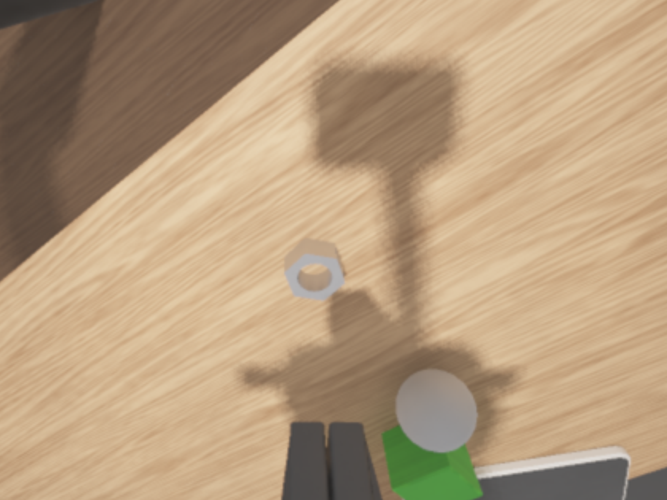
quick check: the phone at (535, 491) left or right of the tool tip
right
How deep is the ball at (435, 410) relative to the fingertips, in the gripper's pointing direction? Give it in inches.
3.0 in
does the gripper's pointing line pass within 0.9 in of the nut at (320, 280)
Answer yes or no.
no
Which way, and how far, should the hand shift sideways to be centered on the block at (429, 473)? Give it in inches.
2.8 in right
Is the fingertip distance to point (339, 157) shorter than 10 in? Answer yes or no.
yes
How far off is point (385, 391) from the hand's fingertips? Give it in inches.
6.8 in
